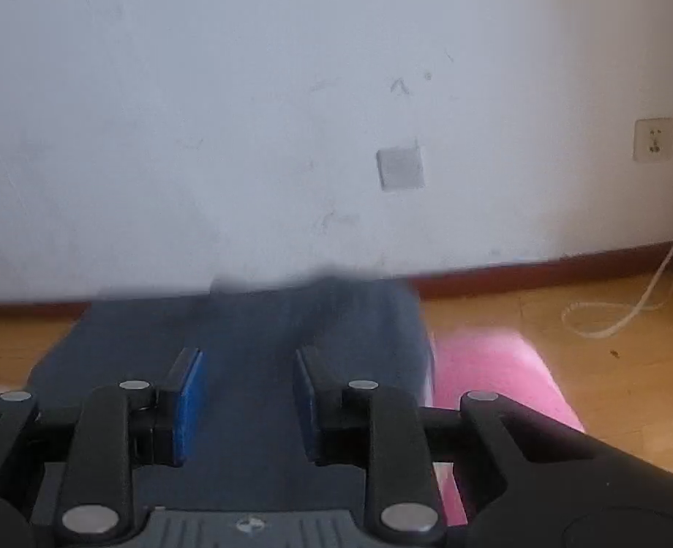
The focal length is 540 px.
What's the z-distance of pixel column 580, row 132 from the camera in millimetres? 887 mm
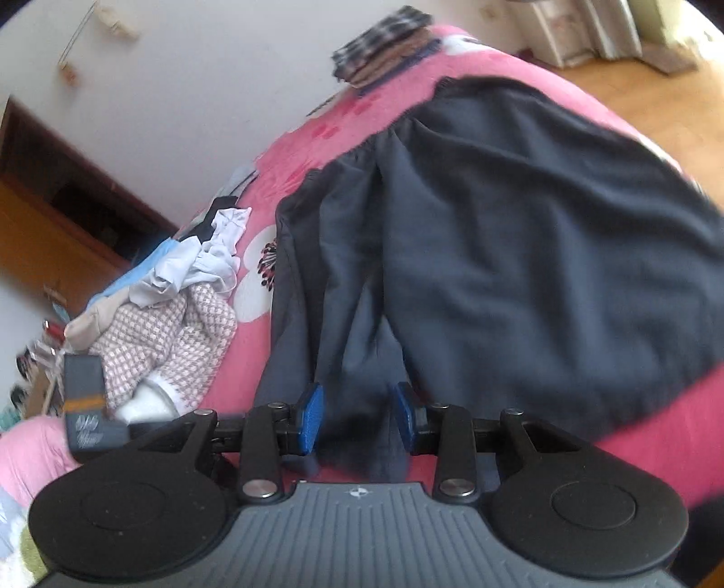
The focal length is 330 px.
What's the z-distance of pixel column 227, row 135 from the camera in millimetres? 1474 mm
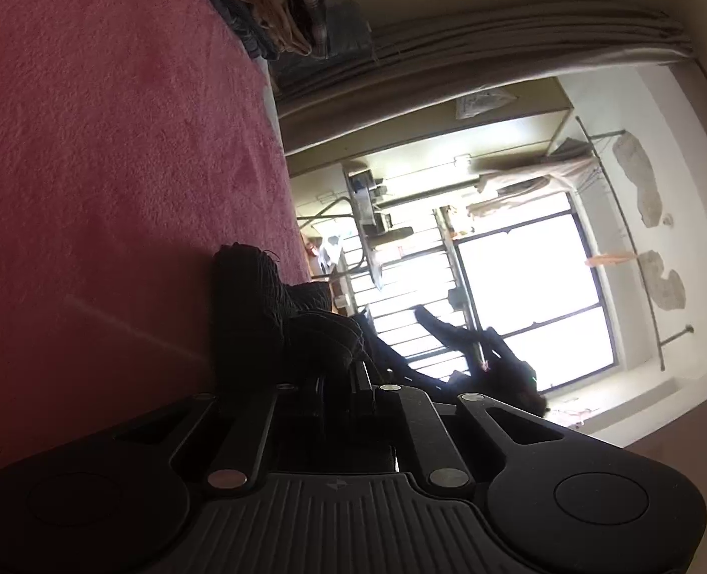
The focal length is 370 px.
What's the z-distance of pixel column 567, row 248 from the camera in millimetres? 2635 mm
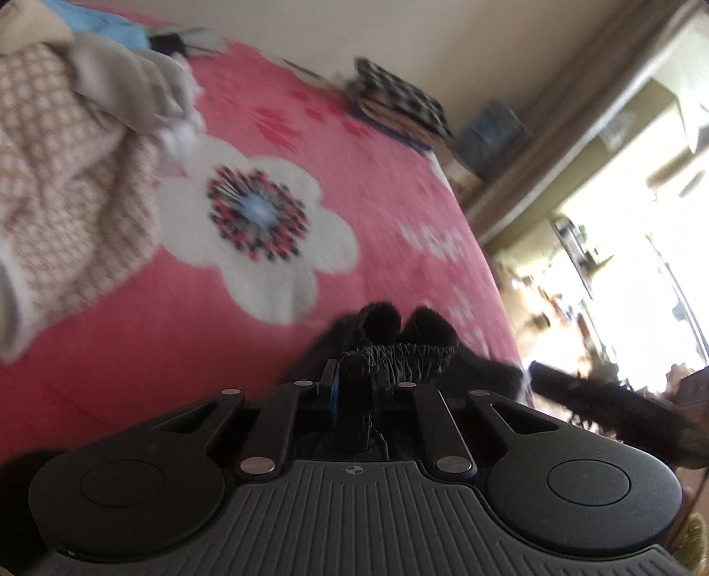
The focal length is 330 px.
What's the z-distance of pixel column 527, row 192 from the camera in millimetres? 1450 mm
